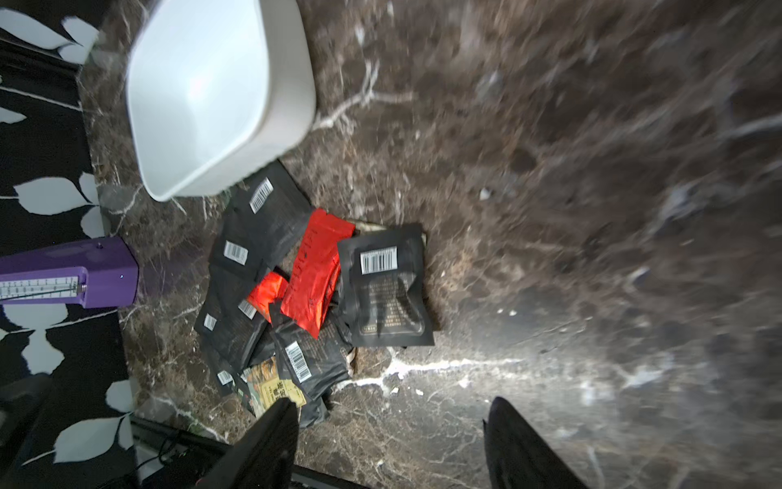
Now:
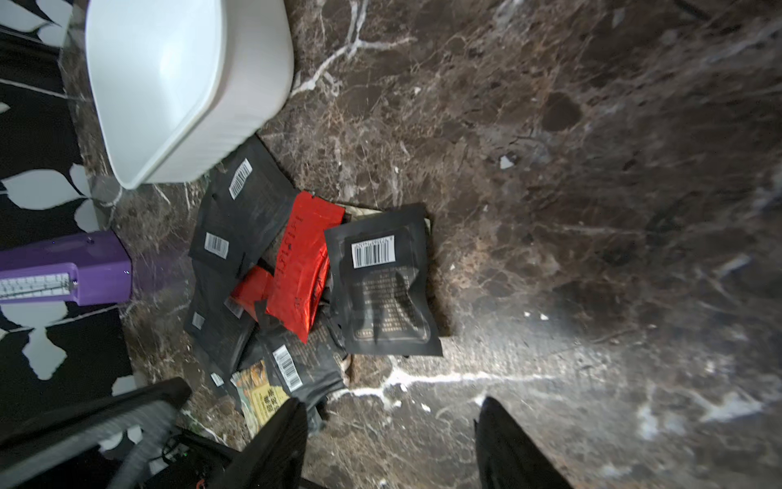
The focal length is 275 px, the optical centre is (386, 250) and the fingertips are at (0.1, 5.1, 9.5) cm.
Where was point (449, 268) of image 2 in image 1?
[440, 275]
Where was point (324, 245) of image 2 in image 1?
[336, 255]
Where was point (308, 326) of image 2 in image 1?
[319, 323]
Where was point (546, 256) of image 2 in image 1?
[514, 266]
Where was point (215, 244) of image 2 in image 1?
[234, 252]
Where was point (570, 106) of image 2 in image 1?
[529, 157]
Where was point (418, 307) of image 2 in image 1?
[415, 306]
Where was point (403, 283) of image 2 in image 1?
[403, 286]
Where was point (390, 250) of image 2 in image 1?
[393, 259]
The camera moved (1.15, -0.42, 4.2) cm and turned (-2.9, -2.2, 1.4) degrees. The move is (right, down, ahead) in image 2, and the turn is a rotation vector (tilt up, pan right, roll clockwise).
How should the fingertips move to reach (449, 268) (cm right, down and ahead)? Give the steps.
Match in image 1: (440, 275)
Lens distortion: small
Corrected for the turn = (440, 275) rotated by (2.9, 2.2, -1.4) degrees = (451, 260)
Shift in y = 260 − 268 = -8 px, too small to triangulate
Depth by eye ≈ 17.0 cm
Right of the camera = (x − centre x) × depth ÷ focal length = (449 − 386) × 17.0 ÷ 275 = 3.9 cm
Down from the camera = (y − centre y) × depth ÷ focal length = (268 − 250) × 17.0 ÷ 275 = 1.1 cm
From the fingertips = (right, down, depth) − fingertips = (3.9, 1.1, 17.0) − (0.1, 5.1, 9.5) = (3.8, -4.0, 7.5) cm
Between the fingers? no
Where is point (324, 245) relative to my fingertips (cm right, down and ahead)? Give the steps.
Match in image 1: (336, 255)
Lens distortion: small
Corrected for the turn = (336, 255) rotated by (2.9, 2.2, -1.4) degrees = (347, 242)
Shift in x = 347 − 324 = 23 px
Pixels from centre = 347 − 386 = -39 px
Depth = (focal length × move right − pixels from centre × move ahead) ÷ shift = (275 × 1.15 − (-39) × 4.2) ÷ 23 = (316.25 − (-163.8)) ÷ 23 = 480.05 ÷ 23 = 20.9 cm
Right of the camera = (x − centre x) × depth ÷ focal length = (324 − 386) × 20.9 ÷ 275 = -4.7 cm
Down from the camera = (y − centre y) × depth ÷ focal length = (245 − 250) × 20.9 ÷ 275 = -0.4 cm
From the fingertips = (right, down, depth) − fingertips = (-4.7, -0.4, 20.9) − (0.1, 5.1, 9.5) = (-4.8, -5.5, 11.4) cm
Between the fingers? no
